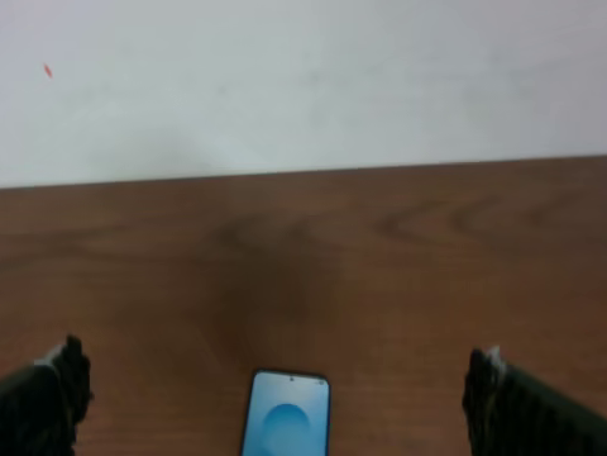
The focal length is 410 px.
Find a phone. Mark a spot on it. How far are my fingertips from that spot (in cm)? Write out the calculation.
Where the fingertips would meet: pixel (276, 374), depth ≈ 9.5 cm
Phone: pixel (286, 430), depth ≈ 36.7 cm
Ahead = object depth - fingertip depth = 36.7 - 9.5 = 27.2 cm
Right of the fingertips ≈ 0.6 cm
Down from the fingertips ≈ 14.7 cm
Total distance = √(ahead² + right² + down²) = √(27.2² + 0.6² + 14.7²) = 30.9 cm
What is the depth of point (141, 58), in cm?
41.9
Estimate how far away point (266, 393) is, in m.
0.385
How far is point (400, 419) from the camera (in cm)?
38.1
